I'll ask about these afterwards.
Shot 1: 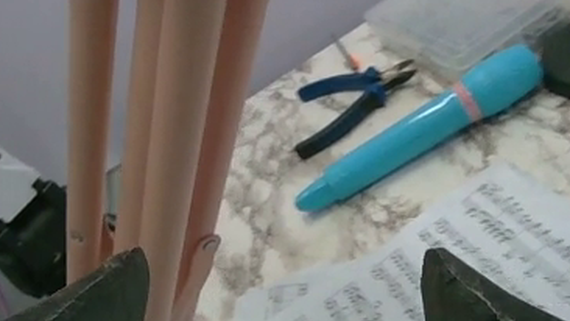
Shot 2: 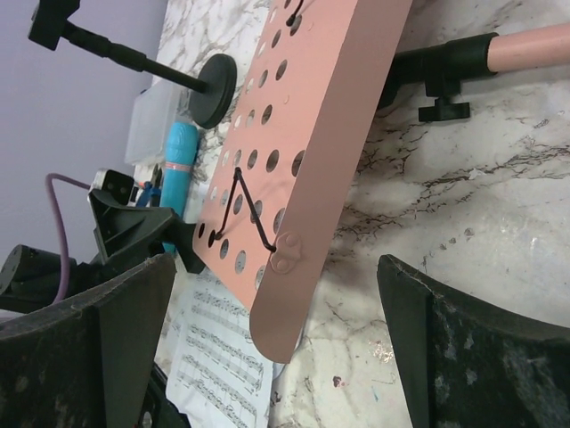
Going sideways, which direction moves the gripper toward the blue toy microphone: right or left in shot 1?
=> Right
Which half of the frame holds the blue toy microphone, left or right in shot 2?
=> Left
